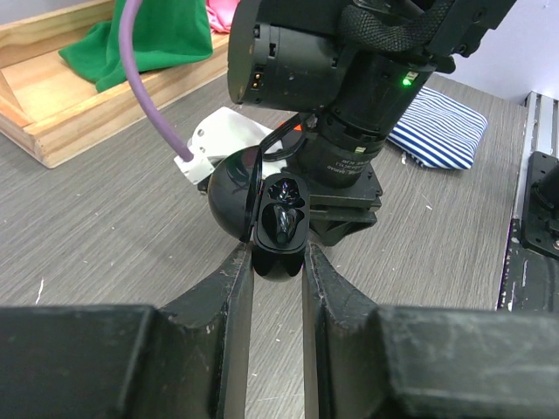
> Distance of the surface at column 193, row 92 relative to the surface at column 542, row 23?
59.2 cm
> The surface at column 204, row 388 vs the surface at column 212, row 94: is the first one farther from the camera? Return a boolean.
false
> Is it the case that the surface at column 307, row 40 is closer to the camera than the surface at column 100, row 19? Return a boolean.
true
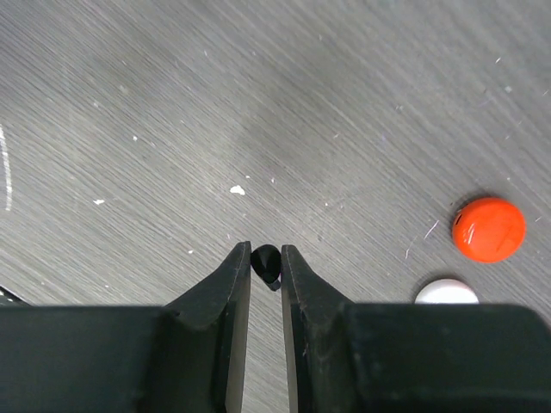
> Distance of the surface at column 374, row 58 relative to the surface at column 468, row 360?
23.5 cm
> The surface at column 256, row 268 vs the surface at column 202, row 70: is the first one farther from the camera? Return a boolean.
false
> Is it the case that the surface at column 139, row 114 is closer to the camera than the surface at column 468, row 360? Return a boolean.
false
